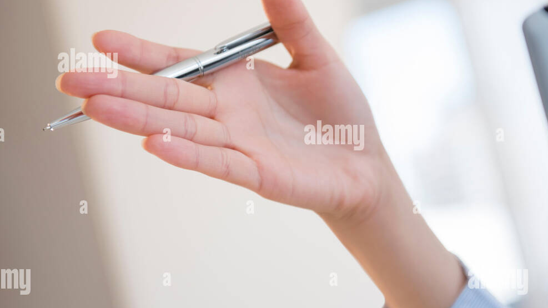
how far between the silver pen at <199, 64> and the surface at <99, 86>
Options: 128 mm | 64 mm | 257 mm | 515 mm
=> 64 mm
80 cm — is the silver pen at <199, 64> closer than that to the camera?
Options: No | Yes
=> Yes
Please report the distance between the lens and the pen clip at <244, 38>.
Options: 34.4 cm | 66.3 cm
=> 34.4 cm
